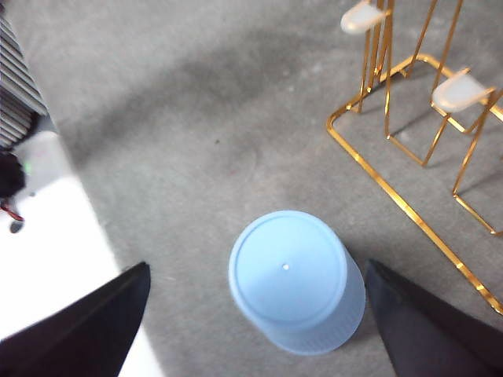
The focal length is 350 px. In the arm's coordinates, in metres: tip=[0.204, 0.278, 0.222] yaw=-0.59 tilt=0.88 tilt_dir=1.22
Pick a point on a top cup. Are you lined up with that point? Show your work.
Top cup: pixel (287, 271)
Where the gripper would land if lowered straight down: (299, 310)
Offset right in the picture ≈ -0.006 m
Offset up in the picture ≈ 0.021 m
Picture right, in the arm's axes = (cos(yaw), sin(yaw)) = (cos(-0.59), sin(-0.59)) = (0.831, -0.556)
Picture up, in the arm's axes = (-sin(yaw), cos(yaw)) = (0.556, 0.831)
Move = offset right * picture right + offset up * picture up = -0.006 * (0.831, -0.556) + 0.021 * (0.556, 0.831) = (0.007, 0.021) m
Target = tip + move = (0.204, 0.278) + (0.007, 0.021) = (0.211, 0.299) m
Length of the move = sqrt(0.007^2 + 0.021^2) = 0.022 m
Lined up (within 0.02 m)? 0.022 >= 0.02, so no
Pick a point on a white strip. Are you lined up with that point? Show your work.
White strip: pixel (48, 258)
Where the gripper would land if lowered straight down: (299, 310)
Offset right in the picture ≈ -0.276 m
Offset up in the picture ≈ 0.073 m
Picture right, in the arm's axes = (cos(yaw), sin(yaw)) = (cos(-0.59), sin(-0.59)) = (0.831, -0.556)
Picture up, in the arm's axes = (-sin(yaw), cos(yaw)) = (0.556, 0.831)
Move = offset right * picture right + offset up * picture up = -0.276 * (0.831, -0.556) + 0.073 * (0.556, 0.831) = (-0.189, 0.214) m
Target = tip + move = (0.204, 0.278) + (-0.189, 0.214) = (0.015, 0.492) m
Length of the move = sqrt((-0.189)^2 + 0.214^2) = 0.286 m
Lined up (within 0.02 m)? 0.286 >= 0.02, so no
